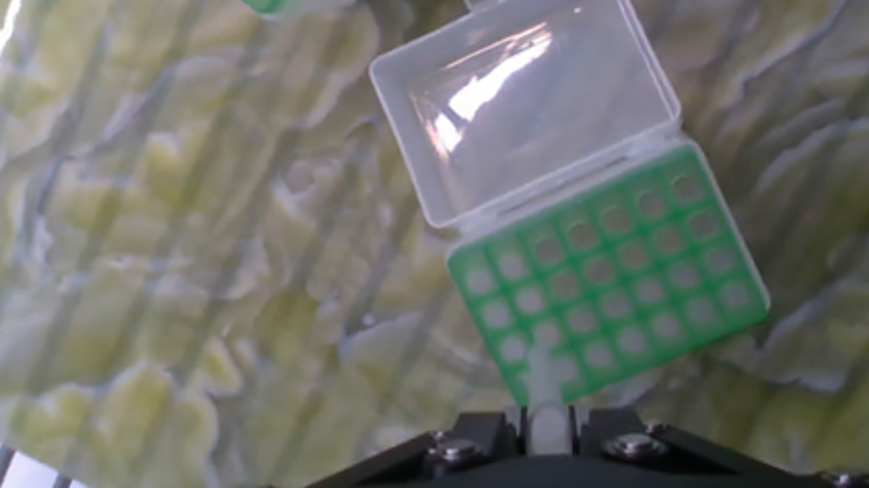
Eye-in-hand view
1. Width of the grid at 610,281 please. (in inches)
3.3 in
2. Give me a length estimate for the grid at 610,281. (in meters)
0.122 m
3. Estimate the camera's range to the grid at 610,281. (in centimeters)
41.2 cm
